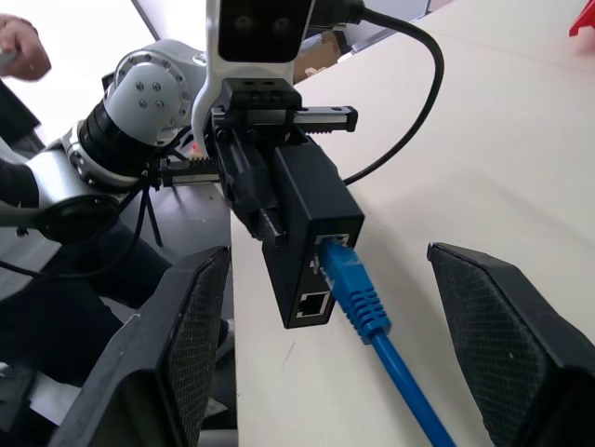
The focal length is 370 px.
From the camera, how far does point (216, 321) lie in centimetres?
8.7

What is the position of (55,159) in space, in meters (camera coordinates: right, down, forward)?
(-0.186, -0.050, 0.281)

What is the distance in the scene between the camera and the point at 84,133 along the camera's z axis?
0.880 feet

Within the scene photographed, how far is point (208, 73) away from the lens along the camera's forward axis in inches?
6.83

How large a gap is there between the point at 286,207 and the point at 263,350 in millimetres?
154

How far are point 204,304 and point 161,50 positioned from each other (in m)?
0.215

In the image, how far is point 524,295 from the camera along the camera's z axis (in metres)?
0.069

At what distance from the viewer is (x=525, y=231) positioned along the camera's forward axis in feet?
0.766

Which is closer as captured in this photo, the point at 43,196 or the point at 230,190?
the point at 230,190

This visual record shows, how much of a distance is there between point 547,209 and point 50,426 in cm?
79.7

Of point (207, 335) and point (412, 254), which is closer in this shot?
point (207, 335)

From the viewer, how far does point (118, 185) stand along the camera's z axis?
0.295 meters

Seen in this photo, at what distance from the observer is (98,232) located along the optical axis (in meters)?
0.310

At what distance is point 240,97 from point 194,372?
0.406ft

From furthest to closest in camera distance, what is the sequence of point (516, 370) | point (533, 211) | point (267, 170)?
point (533, 211)
point (267, 170)
point (516, 370)

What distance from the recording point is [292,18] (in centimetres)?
16.0

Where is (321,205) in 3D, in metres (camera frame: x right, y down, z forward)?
(0.008, -0.006, 0.120)

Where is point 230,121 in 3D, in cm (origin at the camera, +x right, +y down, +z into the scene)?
(-2.9, -4.5, 16.2)

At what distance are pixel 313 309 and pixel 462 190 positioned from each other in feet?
0.634

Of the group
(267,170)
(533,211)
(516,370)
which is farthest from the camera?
(533,211)

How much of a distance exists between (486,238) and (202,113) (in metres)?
0.194

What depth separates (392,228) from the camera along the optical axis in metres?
0.286

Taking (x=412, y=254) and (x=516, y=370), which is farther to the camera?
(x=412, y=254)
